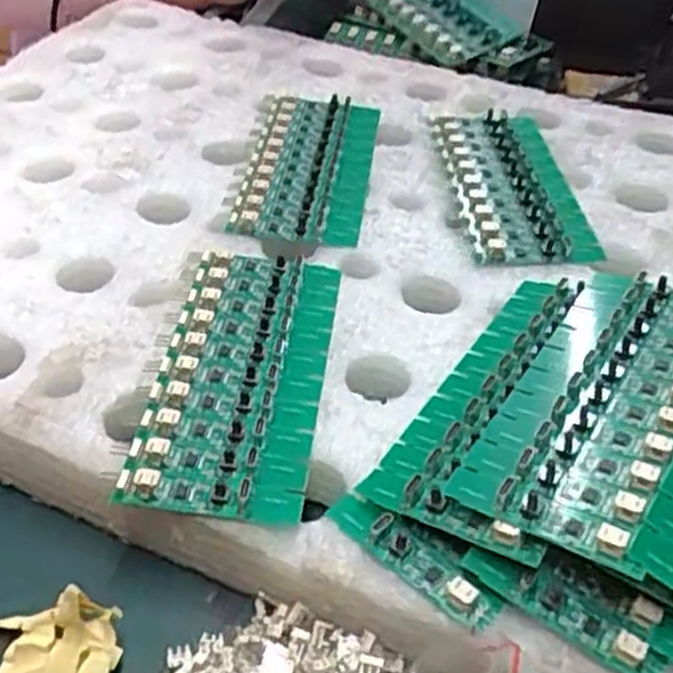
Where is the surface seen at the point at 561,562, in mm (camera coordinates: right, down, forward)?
(70, 70, 275)

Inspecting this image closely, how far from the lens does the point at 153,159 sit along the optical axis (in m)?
0.46

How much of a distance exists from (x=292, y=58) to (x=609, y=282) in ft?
0.97

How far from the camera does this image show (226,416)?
1.049 feet

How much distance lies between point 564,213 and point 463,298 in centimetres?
8.8

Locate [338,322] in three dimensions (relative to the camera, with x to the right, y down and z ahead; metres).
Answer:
(0.001, -0.006, 0.364)

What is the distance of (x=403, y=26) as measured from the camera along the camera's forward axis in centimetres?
61.0

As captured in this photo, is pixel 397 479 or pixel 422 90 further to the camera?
pixel 422 90

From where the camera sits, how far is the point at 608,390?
30.6 centimetres

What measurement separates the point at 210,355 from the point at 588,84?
1.243 ft

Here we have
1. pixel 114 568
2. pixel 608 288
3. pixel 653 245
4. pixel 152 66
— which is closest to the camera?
pixel 114 568

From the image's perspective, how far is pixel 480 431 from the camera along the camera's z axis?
0.986 ft

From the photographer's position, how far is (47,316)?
14.13 inches

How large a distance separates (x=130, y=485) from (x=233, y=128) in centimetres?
25.6

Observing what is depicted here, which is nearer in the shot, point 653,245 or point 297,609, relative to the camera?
point 297,609

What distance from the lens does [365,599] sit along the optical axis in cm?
27.6

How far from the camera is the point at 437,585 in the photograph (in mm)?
272

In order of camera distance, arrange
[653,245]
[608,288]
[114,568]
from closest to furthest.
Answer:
[114,568], [608,288], [653,245]

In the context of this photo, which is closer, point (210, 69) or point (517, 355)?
point (517, 355)

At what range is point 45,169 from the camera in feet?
1.46

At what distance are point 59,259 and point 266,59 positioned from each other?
23.2 centimetres

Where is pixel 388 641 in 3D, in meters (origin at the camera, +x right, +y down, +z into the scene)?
(0.016, 0.096, 0.279)

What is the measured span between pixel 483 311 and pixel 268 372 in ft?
0.33
